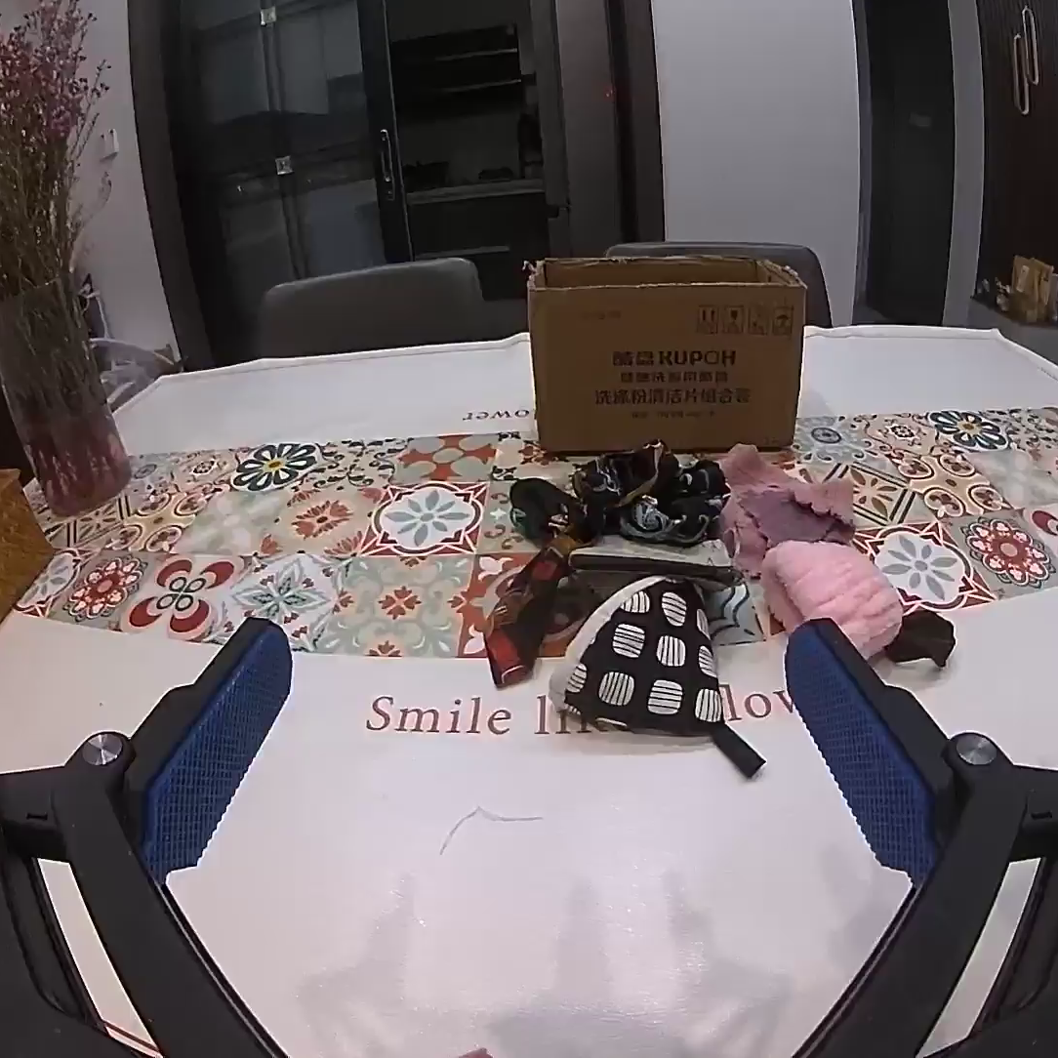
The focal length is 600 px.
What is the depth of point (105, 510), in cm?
51.8
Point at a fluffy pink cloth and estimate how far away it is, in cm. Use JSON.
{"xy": [807, 580], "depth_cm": 30.3}
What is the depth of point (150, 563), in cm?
43.4
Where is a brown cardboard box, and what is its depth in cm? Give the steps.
Pixel: (682, 350)
Edge pixels: (532, 357), (802, 350)
Size in the image = √((802 - 532)² + (357 - 350)²) = 270 px
Physical size ≈ 22.9 cm
Depth = focal length × physical size / size in the image = 600 × 22.9 / 270 = 50.9 cm
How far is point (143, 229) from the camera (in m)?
1.539
